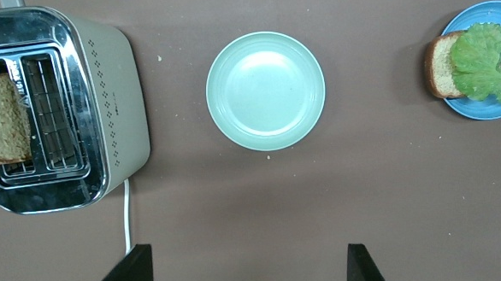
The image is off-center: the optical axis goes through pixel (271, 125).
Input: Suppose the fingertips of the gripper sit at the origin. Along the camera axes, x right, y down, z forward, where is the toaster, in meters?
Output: (-0.225, -0.131, 0.220)
